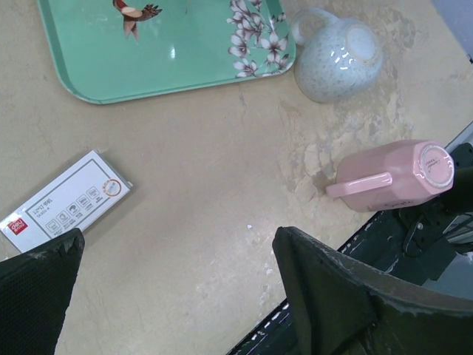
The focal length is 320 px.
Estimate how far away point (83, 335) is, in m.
0.32
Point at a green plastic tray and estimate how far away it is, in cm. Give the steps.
Pixel: (198, 44)
Edge pixels: (51, 52), (295, 52)
Span in the image = 295 - 51 = 244 px
Actual span ~ 30.5 cm
Depth = focal length * actual span / span in the image = 320 * 30.5 / 244 = 40.0 cm
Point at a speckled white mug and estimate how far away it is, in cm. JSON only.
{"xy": [339, 61], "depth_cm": 37.0}
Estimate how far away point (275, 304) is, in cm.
37.8
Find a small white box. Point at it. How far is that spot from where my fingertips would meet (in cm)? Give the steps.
Where the fingertips would meet: at (185, 234), depth ~ 14.8 cm
Small white box: at (83, 192), depth ~ 30.5 cm
Forward = object depth - fingertip depth = 30.5 - 14.8 = 15.7 cm
Right of the fingertips ~ -10.7 cm
Down from the fingertips ~ -1.3 cm
Total distance = sqrt(forward**2 + right**2 + down**2) = sqrt(15.7**2 + (-10.7)**2 + (-1.3)**2) = 19.0 cm
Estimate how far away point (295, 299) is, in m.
0.13
